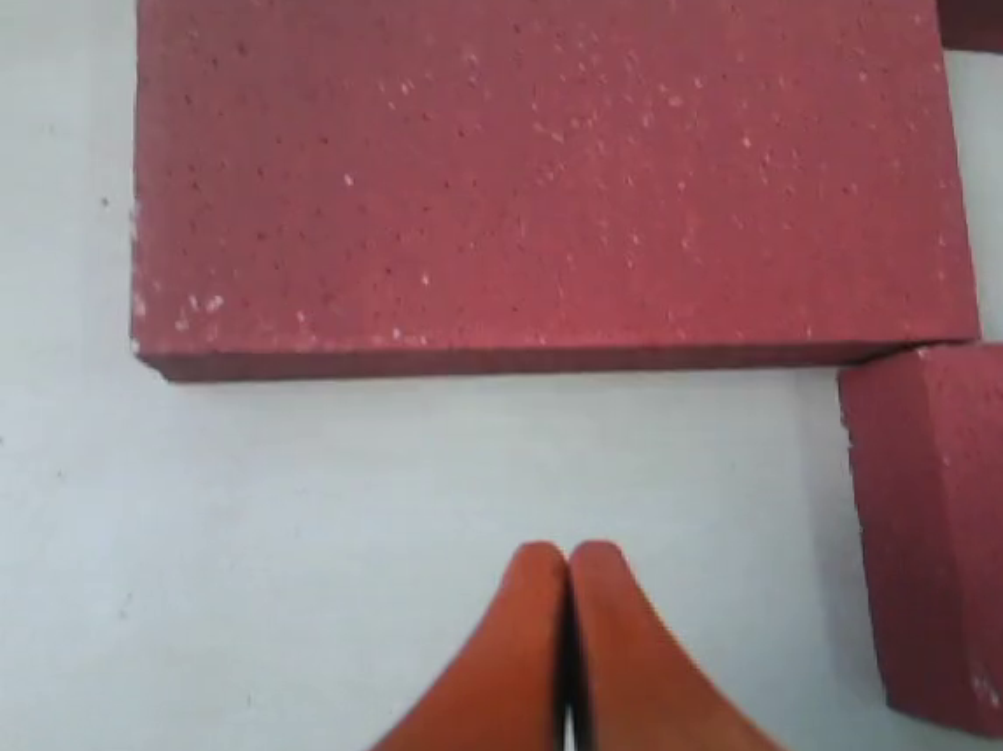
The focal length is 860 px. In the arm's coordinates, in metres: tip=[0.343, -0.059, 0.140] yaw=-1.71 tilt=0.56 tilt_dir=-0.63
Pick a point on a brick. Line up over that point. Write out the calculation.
Brick: at (986, 447)
Going straight down, the gripper lands at: (421, 544)
Offset right in the picture: about 0.165 m
Offset up in the picture: about 0.031 m
Picture right, in the arm's axes = (cos(yaw), sin(yaw)) = (cos(-1.71), sin(-1.71)) = (-0.139, -0.990)
Picture up, in the arm's axes = (-sin(yaw), cos(yaw)) = (0.990, -0.139)
Move = offset right * picture right + offset up * picture up = 0.165 * (-0.139, -0.990) + 0.031 * (0.990, -0.139) = (0.008, -0.168) m
Target = tip + move = (0.343, -0.059) + (0.008, -0.168) = (0.351, -0.227) m
Distance to move = sqrt(0.008^2 + (-0.168)^2) = 0.168 m
Lined up before the move (within 0.02 m)? 0.168 >= 0.02, so no
